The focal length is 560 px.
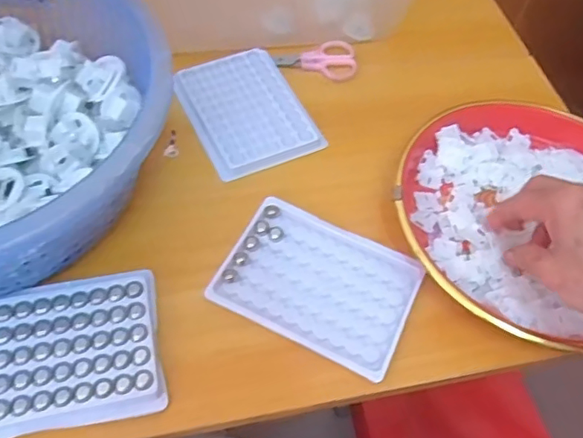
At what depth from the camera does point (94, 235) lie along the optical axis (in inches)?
14.45

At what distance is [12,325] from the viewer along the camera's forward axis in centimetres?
35.3

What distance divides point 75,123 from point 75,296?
0.385ft

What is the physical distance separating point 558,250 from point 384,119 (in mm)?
219

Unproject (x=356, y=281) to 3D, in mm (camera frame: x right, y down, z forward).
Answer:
(46, 45, 398)

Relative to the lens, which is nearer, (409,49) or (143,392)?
(143,392)

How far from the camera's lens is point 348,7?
55.4 centimetres

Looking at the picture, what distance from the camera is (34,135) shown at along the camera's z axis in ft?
1.225

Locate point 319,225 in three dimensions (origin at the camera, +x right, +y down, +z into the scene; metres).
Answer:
(0.021, 0.005, 0.420)

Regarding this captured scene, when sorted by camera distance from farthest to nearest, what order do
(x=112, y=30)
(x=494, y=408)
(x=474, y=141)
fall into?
(x=494, y=408) → (x=474, y=141) → (x=112, y=30)

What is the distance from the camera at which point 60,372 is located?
0.336 metres

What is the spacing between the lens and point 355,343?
0.370 meters

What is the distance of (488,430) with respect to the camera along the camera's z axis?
2.545 feet

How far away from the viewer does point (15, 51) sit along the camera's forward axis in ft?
1.396

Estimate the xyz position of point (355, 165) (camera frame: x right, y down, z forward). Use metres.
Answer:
(0.057, -0.047, 0.498)

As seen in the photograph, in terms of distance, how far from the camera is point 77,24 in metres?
0.438

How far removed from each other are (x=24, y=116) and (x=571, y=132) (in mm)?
425

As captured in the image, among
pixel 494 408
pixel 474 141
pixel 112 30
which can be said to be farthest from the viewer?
pixel 494 408

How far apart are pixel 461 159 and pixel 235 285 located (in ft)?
0.692

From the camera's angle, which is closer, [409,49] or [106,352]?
[106,352]

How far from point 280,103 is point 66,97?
6.86 inches

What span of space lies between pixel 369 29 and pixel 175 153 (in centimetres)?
23.2
